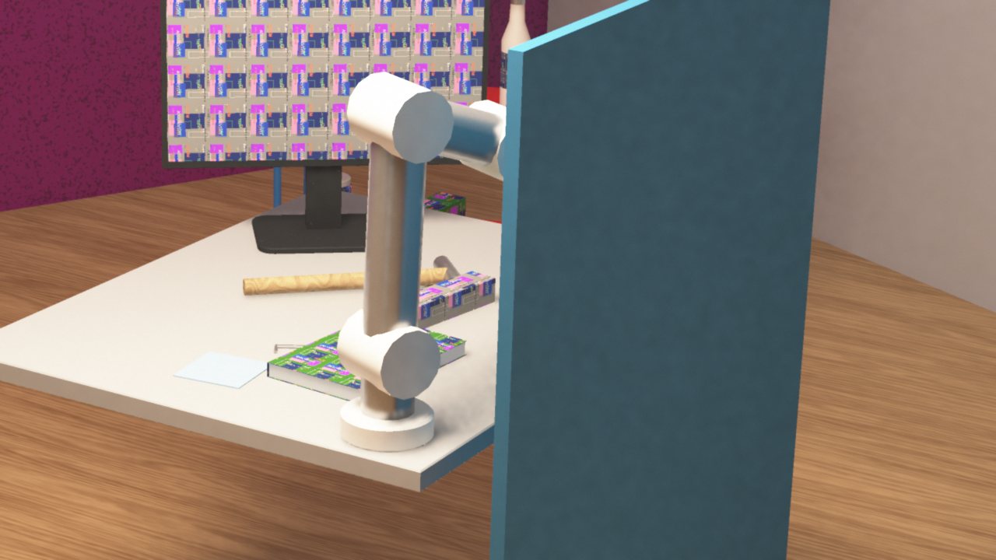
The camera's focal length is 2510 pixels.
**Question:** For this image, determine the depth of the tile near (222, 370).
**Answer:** 11ft

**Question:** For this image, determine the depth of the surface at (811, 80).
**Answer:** 12ft

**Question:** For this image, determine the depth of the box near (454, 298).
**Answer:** 12ft

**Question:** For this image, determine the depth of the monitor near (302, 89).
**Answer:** 13ft

